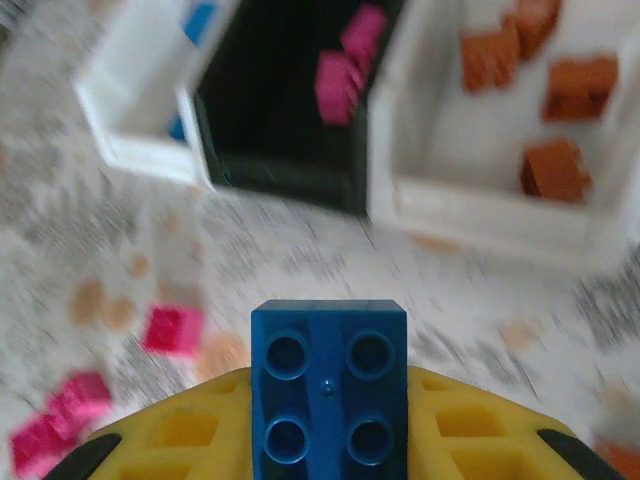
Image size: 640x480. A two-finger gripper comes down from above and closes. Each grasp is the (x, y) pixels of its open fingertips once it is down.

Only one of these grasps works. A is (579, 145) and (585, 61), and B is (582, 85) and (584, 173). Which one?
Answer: A

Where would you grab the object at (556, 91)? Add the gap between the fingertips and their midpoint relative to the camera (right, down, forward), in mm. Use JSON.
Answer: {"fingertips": [[513, 105], [639, 100]], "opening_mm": 62, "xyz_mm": [145, -79, 224]}

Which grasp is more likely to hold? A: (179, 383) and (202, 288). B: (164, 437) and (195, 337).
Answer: A

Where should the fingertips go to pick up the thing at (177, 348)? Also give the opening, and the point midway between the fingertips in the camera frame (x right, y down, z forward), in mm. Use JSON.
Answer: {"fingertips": [[160, 387], [197, 280]], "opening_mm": 76, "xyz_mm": [-100, 65, 273]}

